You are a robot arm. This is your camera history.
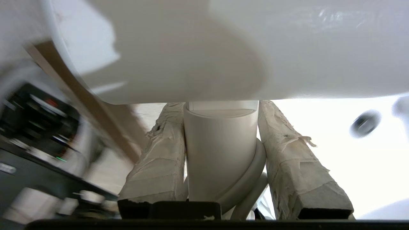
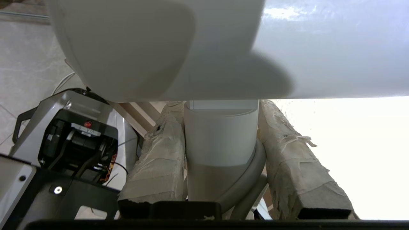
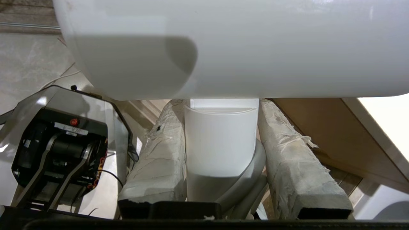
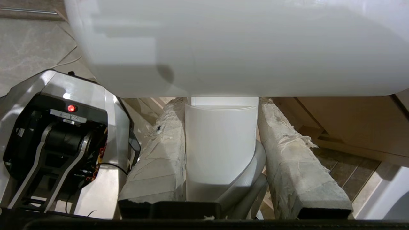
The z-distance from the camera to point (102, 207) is 33 in.
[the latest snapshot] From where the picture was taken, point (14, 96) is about 28 in away.
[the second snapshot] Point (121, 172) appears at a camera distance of 39 in.
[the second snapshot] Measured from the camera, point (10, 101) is 41 in away.
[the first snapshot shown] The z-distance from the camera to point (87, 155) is 38 in.
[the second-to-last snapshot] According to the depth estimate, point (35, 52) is 39 in from the camera.
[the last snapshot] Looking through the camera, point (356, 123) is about 22 in away.
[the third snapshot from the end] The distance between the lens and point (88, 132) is 35 in.
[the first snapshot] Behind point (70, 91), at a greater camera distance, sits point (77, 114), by 9 in.
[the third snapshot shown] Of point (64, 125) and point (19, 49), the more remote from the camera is point (19, 49).
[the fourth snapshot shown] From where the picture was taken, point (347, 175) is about 28 in away.
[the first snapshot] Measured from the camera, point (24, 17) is 35 in away.
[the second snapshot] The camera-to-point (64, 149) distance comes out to 37 in.
